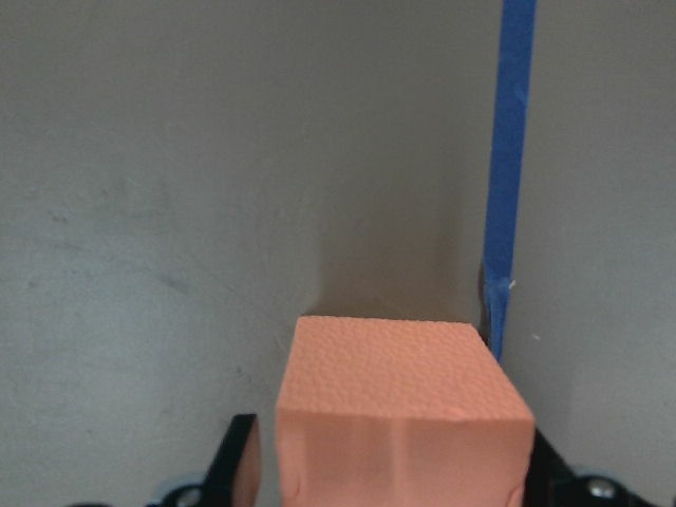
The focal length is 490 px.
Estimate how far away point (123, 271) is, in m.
0.164
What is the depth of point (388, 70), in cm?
14.9
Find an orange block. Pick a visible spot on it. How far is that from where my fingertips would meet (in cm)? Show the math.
Where the fingertips would meet: at (376, 431), depth ≈ 16.0 cm
Orange block: at (399, 412), depth ≈ 11.6 cm
Ahead = object depth − fingertip depth = 11.6 − 16.0 = -4.4 cm
Right of the fingertips ≈ 0.2 cm
Down from the fingertips ≈ -2.1 cm
Straight-line distance = √(ahead² + right² + down²) = √((-4.4)² + 0.2² + (-2.1)²) = 4.9 cm
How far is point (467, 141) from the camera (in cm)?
15.3
